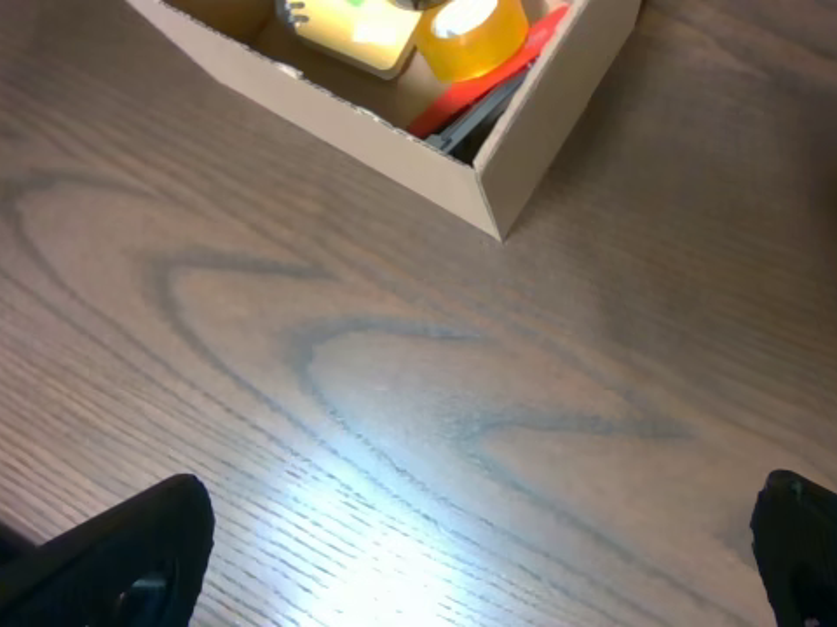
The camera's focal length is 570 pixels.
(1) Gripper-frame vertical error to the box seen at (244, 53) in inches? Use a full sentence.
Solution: The TCP, moving up or down in the tool frame to center on the box seen at (244, 53), needs to go 2.8 in up.
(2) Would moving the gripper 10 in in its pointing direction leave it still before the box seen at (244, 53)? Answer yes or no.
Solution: no
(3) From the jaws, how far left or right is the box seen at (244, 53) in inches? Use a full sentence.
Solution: The TCP must translate sideways to align with the box seen at (244, 53), by 3.4 in left.
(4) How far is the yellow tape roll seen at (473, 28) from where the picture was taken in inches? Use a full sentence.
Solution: By my estimate, the yellow tape roll seen at (473, 28) is 10.1 in from the camera.
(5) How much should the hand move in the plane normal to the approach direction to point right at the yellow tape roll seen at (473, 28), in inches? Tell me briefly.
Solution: Shift 0.1 in left and 3.2 in up.
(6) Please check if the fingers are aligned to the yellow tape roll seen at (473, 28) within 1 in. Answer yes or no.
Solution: no
